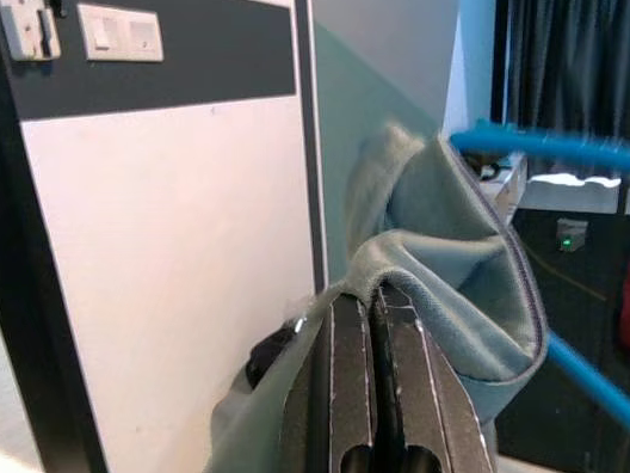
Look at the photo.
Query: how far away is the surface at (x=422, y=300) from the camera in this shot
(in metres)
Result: 0.101 m.
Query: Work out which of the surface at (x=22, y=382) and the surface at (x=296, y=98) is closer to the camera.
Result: The surface at (x=22, y=382) is the nearer one.
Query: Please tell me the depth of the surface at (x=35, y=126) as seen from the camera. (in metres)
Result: Maybe 0.700 m.
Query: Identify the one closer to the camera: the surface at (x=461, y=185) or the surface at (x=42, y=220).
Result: It looks like the surface at (x=461, y=185) is nearer.
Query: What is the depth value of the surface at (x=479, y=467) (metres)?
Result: Close to 0.066 m.
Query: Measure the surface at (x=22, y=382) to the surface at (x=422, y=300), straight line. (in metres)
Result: I'd say 0.918 m.
